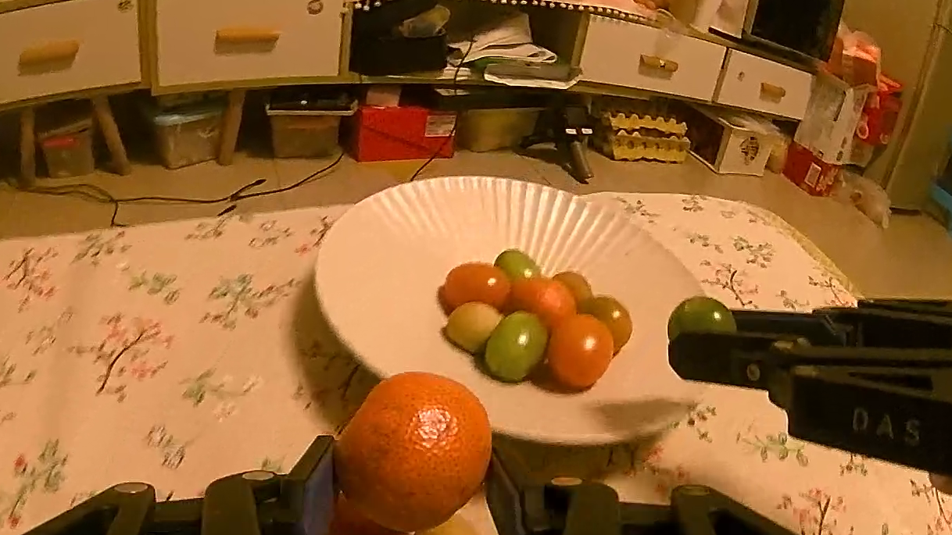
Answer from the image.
Would the camera flash's light be stronger by the time it reached the red tomato at 578,353 than at the large orange at 413,452? Return JSON.
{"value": "no"}
In image terms, which way, right or left, should the gripper shift to go from the large orange at 413,452 over to the red tomato at 578,353? Return JSON.
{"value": "right"}
A box must be placed so both the red tomato at 578,353 and the large orange at 413,452 are to its right in the image. Which one should it sit just beside, the large orange at 413,452 or the red tomato at 578,353? Return JSON.
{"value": "the large orange"}
